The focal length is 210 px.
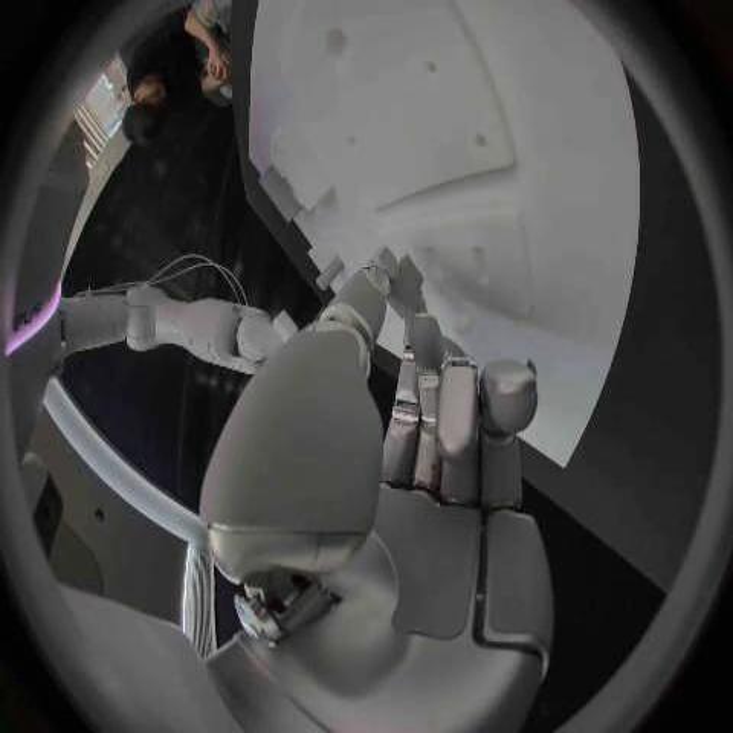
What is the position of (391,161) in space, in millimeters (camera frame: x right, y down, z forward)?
(14, -101, 102)

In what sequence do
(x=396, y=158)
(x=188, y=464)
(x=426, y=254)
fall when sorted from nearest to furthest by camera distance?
(x=396, y=158)
(x=426, y=254)
(x=188, y=464)

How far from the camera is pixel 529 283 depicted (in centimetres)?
9.0

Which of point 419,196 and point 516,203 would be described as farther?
point 419,196

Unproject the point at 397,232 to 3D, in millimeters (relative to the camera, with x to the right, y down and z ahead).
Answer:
(22, -82, 143)

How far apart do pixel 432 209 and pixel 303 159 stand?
5.55 inches

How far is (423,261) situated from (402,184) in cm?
4.9

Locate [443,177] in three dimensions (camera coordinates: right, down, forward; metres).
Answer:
(0.038, -0.078, 0.085)

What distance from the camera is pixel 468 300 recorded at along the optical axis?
134 millimetres

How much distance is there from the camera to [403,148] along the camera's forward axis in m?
0.089

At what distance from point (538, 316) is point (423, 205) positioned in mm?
90

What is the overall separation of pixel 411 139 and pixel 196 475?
199.7cm

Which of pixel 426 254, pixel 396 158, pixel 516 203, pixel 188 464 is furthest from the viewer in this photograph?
pixel 188 464

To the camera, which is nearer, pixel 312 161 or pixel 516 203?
pixel 516 203

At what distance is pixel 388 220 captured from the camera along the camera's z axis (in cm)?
14.8

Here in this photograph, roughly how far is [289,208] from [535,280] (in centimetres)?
26.1

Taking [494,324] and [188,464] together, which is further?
[188,464]

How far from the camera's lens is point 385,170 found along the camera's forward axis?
11.0 centimetres

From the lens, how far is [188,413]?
117.9 cm

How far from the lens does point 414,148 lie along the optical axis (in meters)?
0.085

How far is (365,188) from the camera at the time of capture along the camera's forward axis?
137 millimetres

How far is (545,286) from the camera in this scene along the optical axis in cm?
8.3

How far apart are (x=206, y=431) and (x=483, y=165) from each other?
5.993ft
